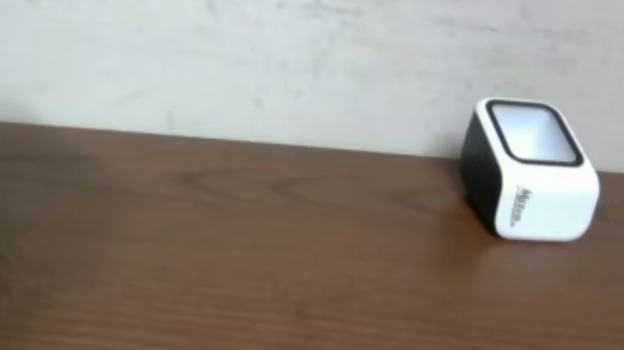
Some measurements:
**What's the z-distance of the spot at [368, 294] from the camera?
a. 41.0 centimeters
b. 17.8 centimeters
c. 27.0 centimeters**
a. 41.0 centimeters

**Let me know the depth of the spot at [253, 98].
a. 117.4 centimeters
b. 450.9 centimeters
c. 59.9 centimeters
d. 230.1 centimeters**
c. 59.9 centimeters

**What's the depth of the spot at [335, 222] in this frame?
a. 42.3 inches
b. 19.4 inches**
b. 19.4 inches

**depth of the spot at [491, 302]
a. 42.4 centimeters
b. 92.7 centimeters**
a. 42.4 centimeters

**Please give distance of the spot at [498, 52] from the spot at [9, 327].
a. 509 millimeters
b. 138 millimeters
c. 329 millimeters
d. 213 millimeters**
a. 509 millimeters

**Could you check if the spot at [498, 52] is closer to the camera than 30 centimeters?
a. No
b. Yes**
a. No

